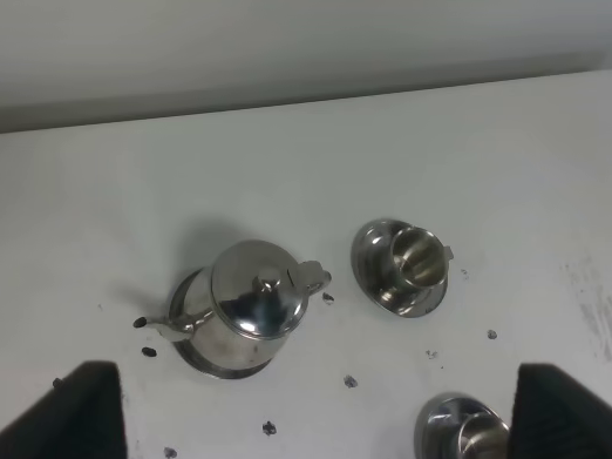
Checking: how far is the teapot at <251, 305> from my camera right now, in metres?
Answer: 0.472 m
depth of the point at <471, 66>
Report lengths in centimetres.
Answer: 85.6 cm
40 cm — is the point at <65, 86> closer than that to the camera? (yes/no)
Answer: no
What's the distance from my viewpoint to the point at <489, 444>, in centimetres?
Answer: 58.8 cm
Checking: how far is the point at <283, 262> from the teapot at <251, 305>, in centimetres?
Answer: 4.2 cm
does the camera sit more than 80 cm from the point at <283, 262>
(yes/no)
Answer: no
